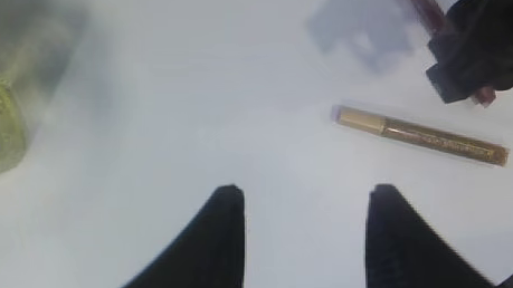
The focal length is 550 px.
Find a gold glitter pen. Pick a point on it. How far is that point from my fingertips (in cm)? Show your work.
Where the fingertips would meet: pixel (307, 223), depth: about 12.0 cm
Gold glitter pen: pixel (381, 125), depth: about 38.4 cm
Ahead = object depth - fingertip depth = 38.4 - 12.0 = 26.4 cm
Right of the fingertips: about 5.7 cm
Down from the fingertips: about 0.1 cm
Distance = sqrt(ahead^2 + right^2 + down^2) = sqrt(26.4^2 + 5.7^2 + 0.1^2) = 27.0 cm
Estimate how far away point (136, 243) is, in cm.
36.5
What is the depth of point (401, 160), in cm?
39.6
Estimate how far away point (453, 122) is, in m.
0.402
